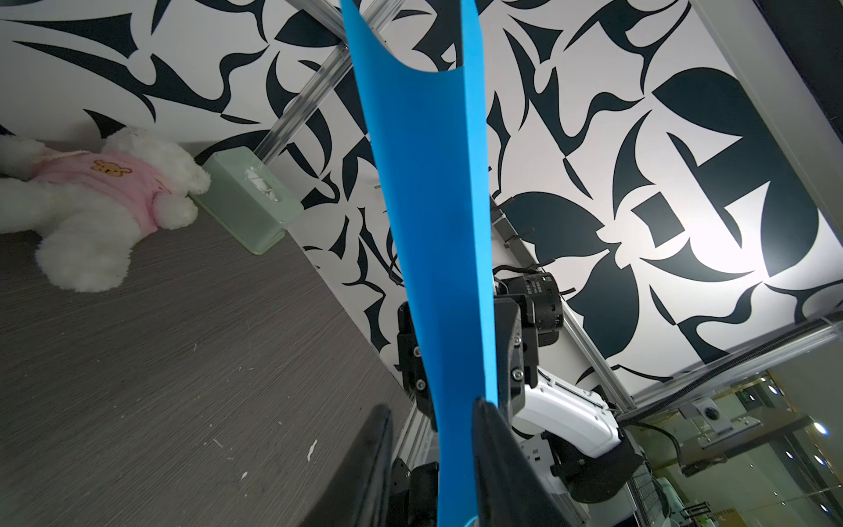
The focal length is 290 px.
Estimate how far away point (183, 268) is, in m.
0.511
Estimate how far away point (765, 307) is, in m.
0.599
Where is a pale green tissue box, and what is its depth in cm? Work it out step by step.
Pixel: (247, 200)
Endpoints: (220, 223), (271, 172)
Size in pixels = √((271 - 220)² + (223 - 172)²) = 72 px
Real size ≈ 14.9 cm
Depth = focal length · real size / size in pixels = 290 · 14.9 / 72 = 60.0 cm
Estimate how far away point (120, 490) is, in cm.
32.6
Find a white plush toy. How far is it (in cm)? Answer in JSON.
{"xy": [92, 200], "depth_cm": 37.1}
